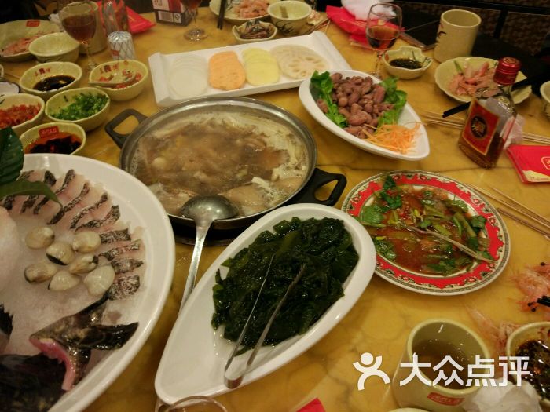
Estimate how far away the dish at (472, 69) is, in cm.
84.4
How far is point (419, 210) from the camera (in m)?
0.594
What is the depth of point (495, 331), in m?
0.506
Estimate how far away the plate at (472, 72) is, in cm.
84.4
